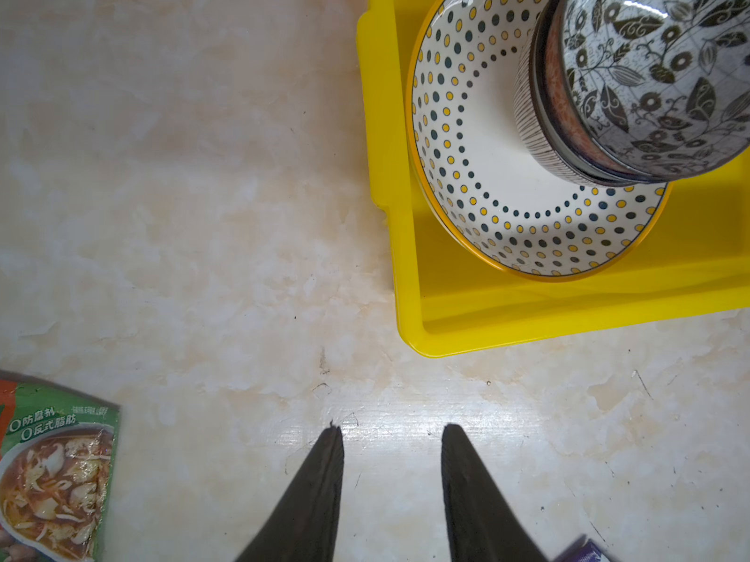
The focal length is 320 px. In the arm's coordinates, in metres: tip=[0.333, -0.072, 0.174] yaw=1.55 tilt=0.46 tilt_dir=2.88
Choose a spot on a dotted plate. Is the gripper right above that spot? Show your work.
Dotted plate: pixel (551, 229)
Spot straight below the gripper: (362, 332)
Gap right in the image ≈ 0.141 m
Gap up in the image ≈ 0.076 m
Image right, in the arm's axes = (cos(yaw), sin(yaw)) = (cos(1.55), sin(1.55)) = (0.021, 1.000)
Image up, in the arm's axes = (-sin(yaw), cos(yaw)) = (-1.000, 0.021)
Move = gap right × image right + gap up × image up = 0.141 × (0.021, 1.000) + 0.076 × (-1.000, 0.021) = (-0.073, 0.143) m
New position = tip + move = (0.333, -0.072) + (-0.073, 0.143) = (0.260, 0.071) m
Distance to move = √((-0.073)² + 0.143²) = 0.161 m
Lined up (within 0.02 m)? 0.161 ≥ 0.02, so no
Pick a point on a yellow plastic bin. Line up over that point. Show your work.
Yellow plastic bin: pixel (738, 244)
Spot straight below the gripper: (362, 332)
Gap right in the image ≈ 0.357 m
Gap up in the image ≈ 0.066 m
Image right, in the arm's axes = (cos(yaw), sin(yaw)) = (cos(1.55), sin(1.55)) = (0.021, 1.000)
Image up, in the arm's axes = (-sin(yaw), cos(yaw)) = (-1.000, 0.021)
Move = gap right × image right + gap up × image up = 0.357 × (0.021, 1.000) + 0.066 × (-1.000, 0.021) = (-0.059, 0.358) m
New position = tip + move = (0.333, -0.072) + (-0.059, 0.358) = (0.274, 0.286) m
Distance to move = √((-0.059)² + 0.358²) = 0.363 m
Lined up to begin with (within 0.02 m)? 0.363 ≥ 0.02, so no
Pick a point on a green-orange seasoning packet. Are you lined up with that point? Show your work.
Green-orange seasoning packet: pixel (23, 438)
Spot straight below the gripper: (362, 332)
Gap right in the image ≈ -0.236 m
Gap up in the image ≈ -0.059 m
Image right, in the arm's axes = (cos(yaw), sin(yaw)) = (cos(1.55), sin(1.55)) = (0.021, 1.000)
Image up, in the arm's axes = (-sin(yaw), cos(yaw)) = (-1.000, 0.021)
Move = gap right × image right + gap up × image up = -0.236 × (0.021, 1.000) + (-0.059) × (-1.000, 0.021) = (0.054, -0.237) m
New position = tip + move = (0.333, -0.072) + (0.054, -0.237) = (0.387, -0.309) m
Distance to move = √(0.054² + (-0.237)²) = 0.243 m
Lined up (within 0.02 m)? 0.243 ≥ 0.02, so no
